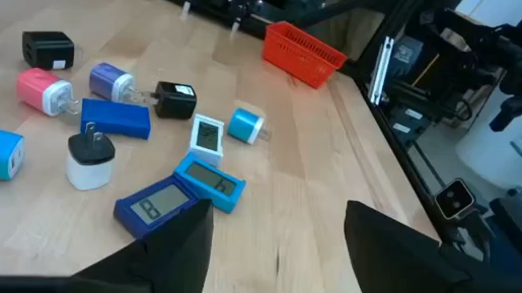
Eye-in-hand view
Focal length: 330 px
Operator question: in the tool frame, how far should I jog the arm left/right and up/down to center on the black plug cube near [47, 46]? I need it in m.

Left 0.217 meters and up 0.048 meters.

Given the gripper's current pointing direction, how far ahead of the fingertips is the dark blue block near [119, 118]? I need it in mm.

About 212 millimeters.

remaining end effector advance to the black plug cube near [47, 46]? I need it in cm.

About 25.6 centimeters.

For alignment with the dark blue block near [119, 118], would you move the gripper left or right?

Left.

